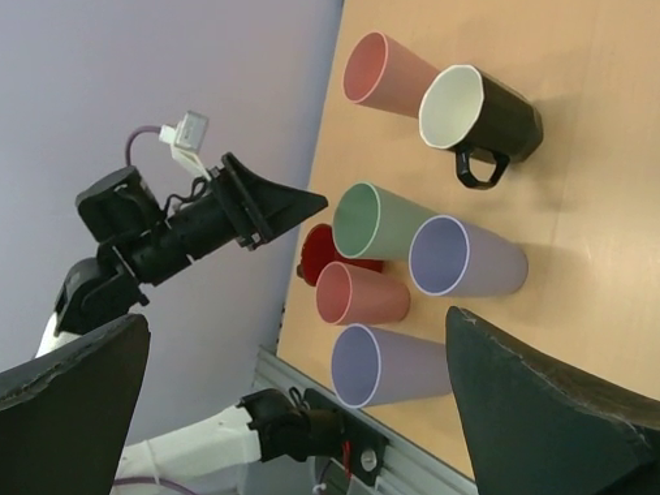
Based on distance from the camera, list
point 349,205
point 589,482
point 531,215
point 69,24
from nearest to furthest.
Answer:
point 589,482 < point 531,215 < point 349,205 < point 69,24

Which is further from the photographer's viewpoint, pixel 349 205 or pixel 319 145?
pixel 319 145

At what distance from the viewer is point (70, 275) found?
1.726ft

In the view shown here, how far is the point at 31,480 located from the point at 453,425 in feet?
1.79

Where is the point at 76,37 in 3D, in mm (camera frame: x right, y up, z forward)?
(-375, 310, 744)

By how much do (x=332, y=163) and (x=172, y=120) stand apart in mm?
274

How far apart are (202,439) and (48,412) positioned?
0.58 m

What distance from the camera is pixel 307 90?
0.95 m

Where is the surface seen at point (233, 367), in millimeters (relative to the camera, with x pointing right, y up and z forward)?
(-178, -223, 942)

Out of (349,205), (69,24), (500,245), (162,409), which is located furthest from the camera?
(162,409)

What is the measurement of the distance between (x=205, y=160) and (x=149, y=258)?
385mm

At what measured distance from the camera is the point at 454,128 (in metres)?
0.52

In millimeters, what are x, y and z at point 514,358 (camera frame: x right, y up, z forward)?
(35, -21, 99)

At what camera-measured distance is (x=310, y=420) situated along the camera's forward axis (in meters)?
0.69

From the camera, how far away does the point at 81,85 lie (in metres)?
0.75

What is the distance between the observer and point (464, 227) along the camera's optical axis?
0.47m

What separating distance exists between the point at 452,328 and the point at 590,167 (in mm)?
426

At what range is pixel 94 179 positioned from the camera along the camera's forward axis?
2.553ft

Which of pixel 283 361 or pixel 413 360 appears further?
pixel 283 361

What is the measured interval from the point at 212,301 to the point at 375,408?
367 mm

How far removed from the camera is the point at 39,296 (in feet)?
2.49

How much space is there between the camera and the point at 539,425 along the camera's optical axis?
3.25 inches

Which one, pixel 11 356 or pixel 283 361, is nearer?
pixel 11 356
